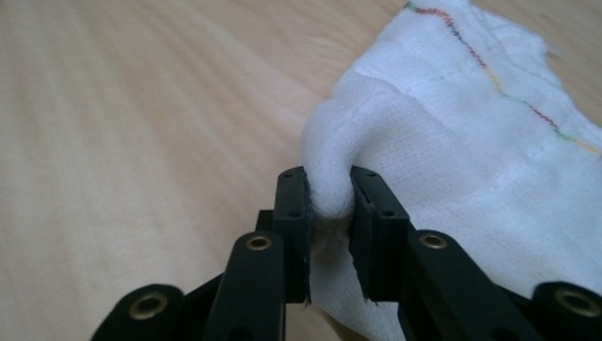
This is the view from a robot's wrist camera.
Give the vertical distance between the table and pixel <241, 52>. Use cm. 0.0 cm
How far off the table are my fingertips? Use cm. 1.7 cm
